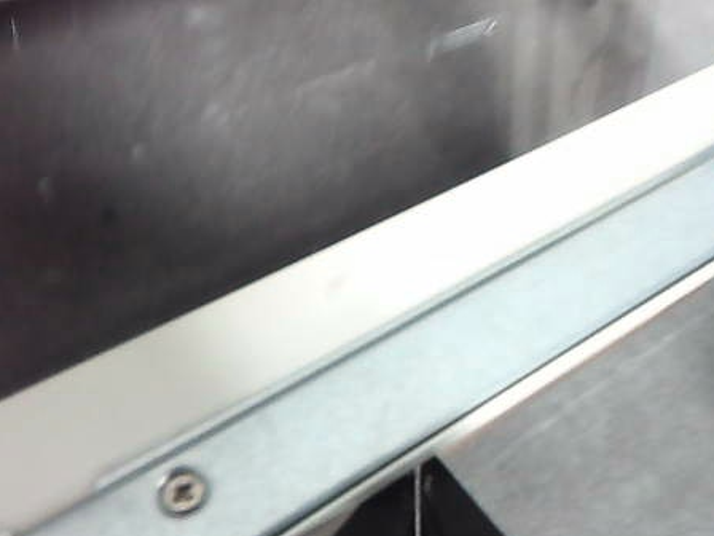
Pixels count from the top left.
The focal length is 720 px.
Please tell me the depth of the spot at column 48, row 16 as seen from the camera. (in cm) Approx. 19.5 cm.
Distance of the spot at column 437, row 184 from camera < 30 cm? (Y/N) Y.
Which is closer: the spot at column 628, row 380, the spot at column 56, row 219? The spot at column 56, row 219.
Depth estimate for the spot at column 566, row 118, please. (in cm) Approx. 16.5 cm.
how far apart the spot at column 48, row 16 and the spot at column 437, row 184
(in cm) Approx. 11.1 cm.
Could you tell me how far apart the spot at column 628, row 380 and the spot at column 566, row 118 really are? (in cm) Approx. 9.8 cm.
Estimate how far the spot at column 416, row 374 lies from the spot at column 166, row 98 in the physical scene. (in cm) Approx. 10.8 cm.
